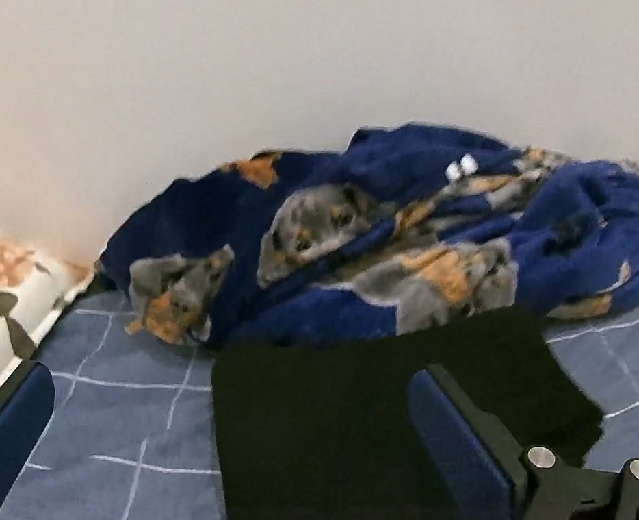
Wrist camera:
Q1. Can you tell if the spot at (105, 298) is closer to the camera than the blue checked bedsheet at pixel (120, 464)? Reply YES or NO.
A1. NO

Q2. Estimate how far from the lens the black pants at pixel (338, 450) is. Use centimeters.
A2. 30.3

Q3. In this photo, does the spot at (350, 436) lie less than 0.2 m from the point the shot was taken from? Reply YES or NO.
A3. NO

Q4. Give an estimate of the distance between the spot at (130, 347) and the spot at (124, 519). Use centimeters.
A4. 23.6

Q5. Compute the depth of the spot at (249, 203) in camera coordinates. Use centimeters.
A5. 43.2

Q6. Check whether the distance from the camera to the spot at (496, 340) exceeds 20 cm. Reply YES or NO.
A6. YES

